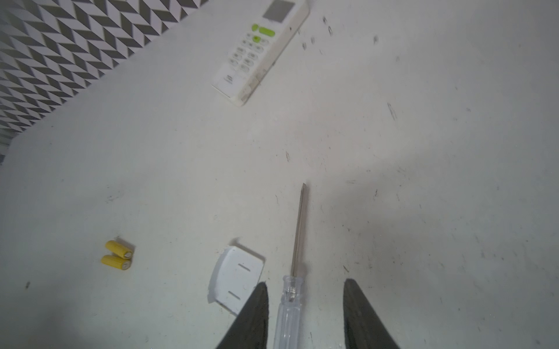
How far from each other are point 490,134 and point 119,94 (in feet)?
1.814

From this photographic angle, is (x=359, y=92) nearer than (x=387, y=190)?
No

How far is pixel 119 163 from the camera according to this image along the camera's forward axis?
0.995 feet

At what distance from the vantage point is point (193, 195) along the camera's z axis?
0.732ft

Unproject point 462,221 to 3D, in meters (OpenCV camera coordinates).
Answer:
(0.106, 0.023, 0.126)

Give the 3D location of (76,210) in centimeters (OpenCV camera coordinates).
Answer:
(-35.7, 3.9, 31.1)

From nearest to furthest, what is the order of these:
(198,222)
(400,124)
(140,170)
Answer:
(400,124)
(198,222)
(140,170)

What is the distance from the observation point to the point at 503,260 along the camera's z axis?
0.375 ft

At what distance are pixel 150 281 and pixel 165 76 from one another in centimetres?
30.0

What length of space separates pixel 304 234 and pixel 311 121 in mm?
101

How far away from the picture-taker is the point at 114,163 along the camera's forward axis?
1.013ft

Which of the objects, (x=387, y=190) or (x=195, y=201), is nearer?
(x=387, y=190)

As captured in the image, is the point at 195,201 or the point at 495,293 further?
the point at 195,201

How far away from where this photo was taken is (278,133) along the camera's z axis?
20.2 centimetres

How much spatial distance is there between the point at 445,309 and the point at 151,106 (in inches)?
16.93

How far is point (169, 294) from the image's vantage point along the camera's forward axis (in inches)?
7.76

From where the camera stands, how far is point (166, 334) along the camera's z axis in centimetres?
18.6

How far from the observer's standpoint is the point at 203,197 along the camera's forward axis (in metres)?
0.217

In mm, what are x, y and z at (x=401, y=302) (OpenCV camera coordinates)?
(66, 72, 127)

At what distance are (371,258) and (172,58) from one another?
0.423m

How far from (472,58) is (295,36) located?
17.7 centimetres

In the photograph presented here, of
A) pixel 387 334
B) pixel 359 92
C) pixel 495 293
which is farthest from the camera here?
pixel 359 92

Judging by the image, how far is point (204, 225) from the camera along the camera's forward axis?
8.05 inches
